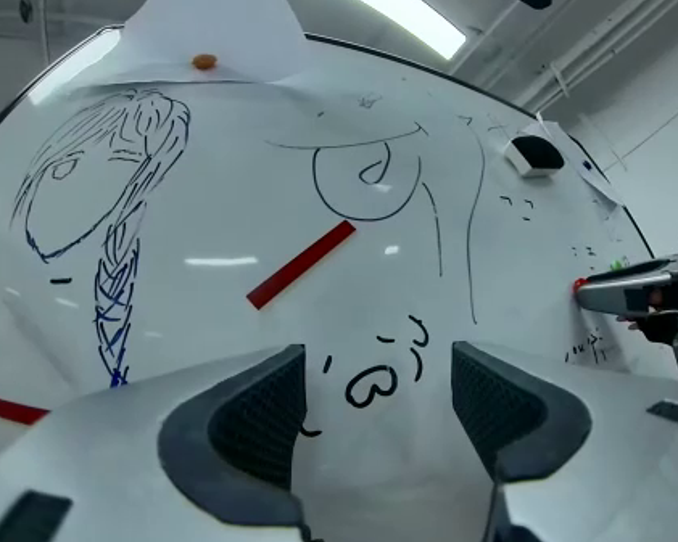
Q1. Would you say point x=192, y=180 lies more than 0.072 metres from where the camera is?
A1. Yep

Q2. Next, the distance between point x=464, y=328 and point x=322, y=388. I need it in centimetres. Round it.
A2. Just about 10 centimetres.

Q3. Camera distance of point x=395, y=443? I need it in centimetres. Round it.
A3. Around 12 centimetres.

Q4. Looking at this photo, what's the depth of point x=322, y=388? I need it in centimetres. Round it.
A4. Roughly 12 centimetres.

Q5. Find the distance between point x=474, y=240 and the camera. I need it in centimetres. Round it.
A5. That's 18 centimetres.

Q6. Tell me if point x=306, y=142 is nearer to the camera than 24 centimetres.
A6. Yep

